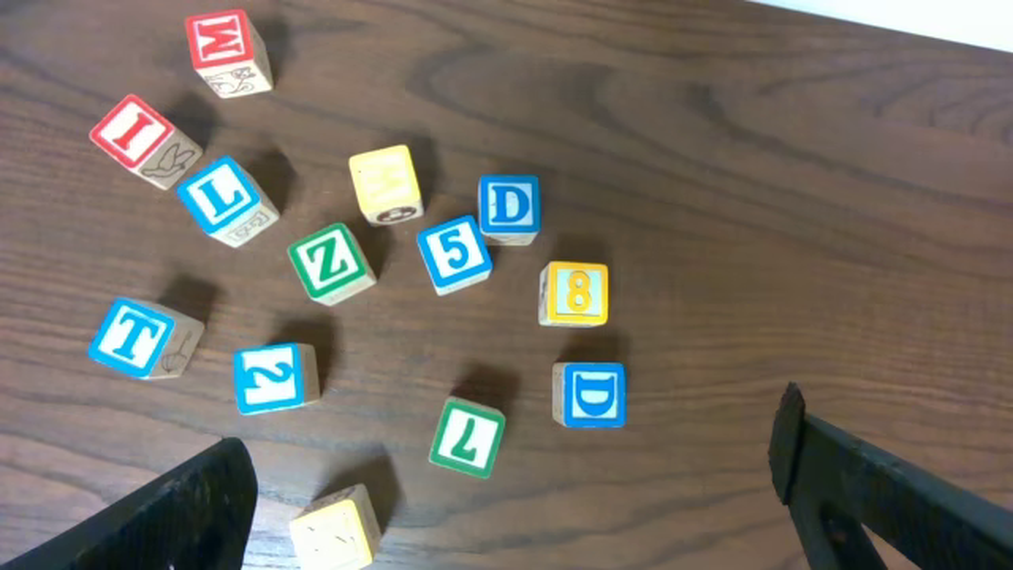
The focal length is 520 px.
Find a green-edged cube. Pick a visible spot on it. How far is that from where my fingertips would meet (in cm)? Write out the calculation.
Where the fingertips would meet: at (500, 471), depth: about 9.5 cm
Green-edged cube: at (472, 425), depth: about 24.5 cm
Forward = object depth - fingertip depth = 24.5 - 9.5 = 15.0 cm
Right of the fingertips: about -1.4 cm
Down from the fingertips: about 3.3 cm
Distance = sqrt(forward^2 + right^2 + down^2) = sqrt(15.0^2 + (-1.4)^2 + 3.3^2) = 15.4 cm
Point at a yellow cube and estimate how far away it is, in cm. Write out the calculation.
Position in the image: (382, 168)
Edges: (377, 151), (395, 222)
Size in pixels = sqrt((395 - 377)^2 + (222 - 151)^2) = 73 px
Real size: about 3.7 cm
Distance from the camera = focal length * real size / size in pixels = 520 * 3.7 / 73 = 26.4 cm
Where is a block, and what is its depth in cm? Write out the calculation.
Position in the image: (135, 135)
Edges: (127, 167), (165, 119)
Size in pixels = sqrt((165 - 127)^2 + (167 - 119)^2) = 61 px
Real size: about 3.0 cm
Distance from the camera = focal length * real size / size in pixels = 520 * 3.0 / 61 = 25.6 cm
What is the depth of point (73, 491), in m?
0.25
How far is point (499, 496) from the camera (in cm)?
27.0
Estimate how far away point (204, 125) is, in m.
0.28
